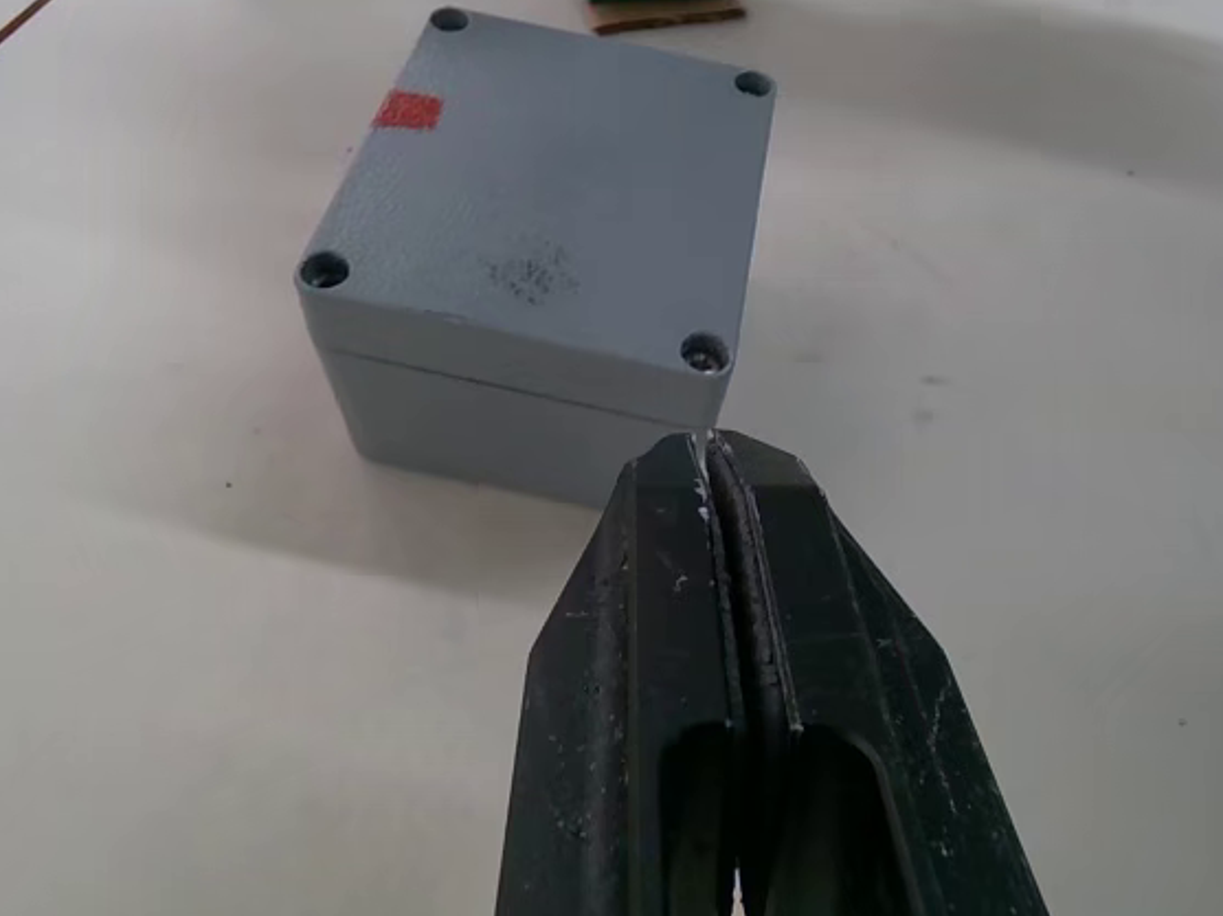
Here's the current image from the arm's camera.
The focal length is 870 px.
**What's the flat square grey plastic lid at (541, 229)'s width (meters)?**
0.071

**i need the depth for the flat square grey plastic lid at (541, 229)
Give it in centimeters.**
14.7

